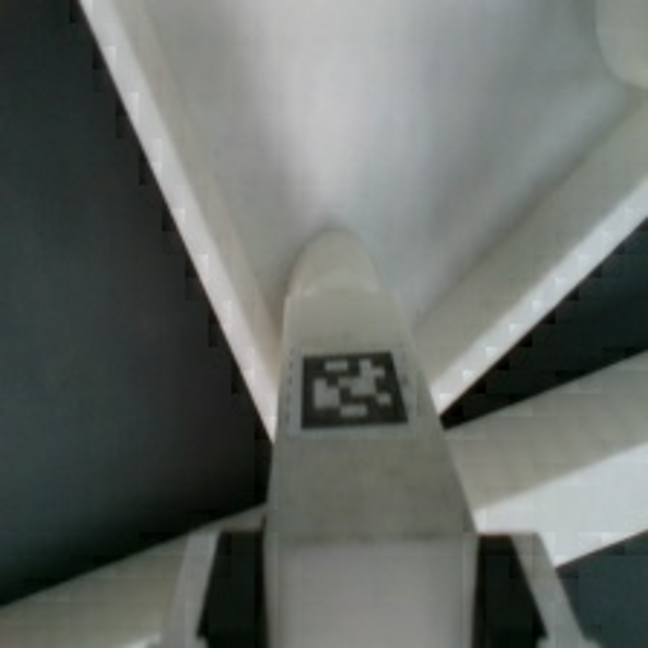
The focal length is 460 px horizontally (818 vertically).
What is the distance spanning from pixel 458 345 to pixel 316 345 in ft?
0.224

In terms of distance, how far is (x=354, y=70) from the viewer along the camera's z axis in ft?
0.472

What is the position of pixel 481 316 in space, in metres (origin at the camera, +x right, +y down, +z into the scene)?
(0.049, 0.000, 0.145)

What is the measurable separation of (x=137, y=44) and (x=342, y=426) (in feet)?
0.280

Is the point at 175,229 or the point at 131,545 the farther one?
the point at 131,545

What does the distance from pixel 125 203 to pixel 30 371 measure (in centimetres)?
5.0

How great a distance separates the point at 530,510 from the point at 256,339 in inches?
3.82

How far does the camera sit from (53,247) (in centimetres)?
15.3

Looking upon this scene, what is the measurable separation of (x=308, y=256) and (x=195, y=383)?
0.172 feet

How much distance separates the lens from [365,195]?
152mm

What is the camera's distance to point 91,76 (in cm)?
14.3

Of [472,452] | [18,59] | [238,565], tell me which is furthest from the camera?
[472,452]

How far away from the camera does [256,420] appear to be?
17.3 cm

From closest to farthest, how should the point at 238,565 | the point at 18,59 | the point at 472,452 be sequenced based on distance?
the point at 238,565 → the point at 18,59 → the point at 472,452

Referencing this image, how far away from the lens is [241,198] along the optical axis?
5.89 inches

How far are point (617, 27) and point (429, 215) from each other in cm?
6.8

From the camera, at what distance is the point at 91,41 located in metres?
0.141

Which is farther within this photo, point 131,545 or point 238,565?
point 131,545

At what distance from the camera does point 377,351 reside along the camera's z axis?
91 millimetres

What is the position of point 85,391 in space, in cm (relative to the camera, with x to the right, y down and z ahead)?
(-8.7, 1.5, 16.5)

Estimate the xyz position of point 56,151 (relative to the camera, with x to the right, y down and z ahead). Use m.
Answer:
(-0.087, -0.030, 0.147)

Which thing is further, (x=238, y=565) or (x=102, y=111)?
(x=102, y=111)

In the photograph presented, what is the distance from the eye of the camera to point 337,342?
9.2 centimetres
